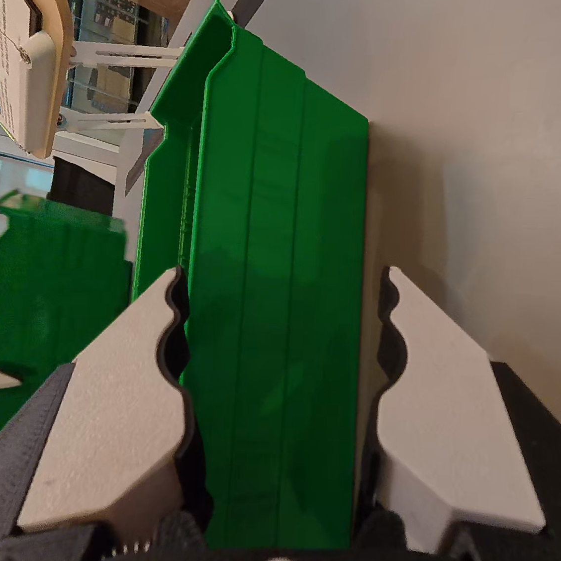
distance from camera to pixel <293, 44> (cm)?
33.1 cm
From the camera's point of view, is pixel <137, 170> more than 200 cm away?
no
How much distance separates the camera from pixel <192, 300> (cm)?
14.7 cm
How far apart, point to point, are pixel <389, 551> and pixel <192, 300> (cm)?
11.1 cm
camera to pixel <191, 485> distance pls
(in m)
0.072 m
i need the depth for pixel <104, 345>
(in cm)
9.3 cm
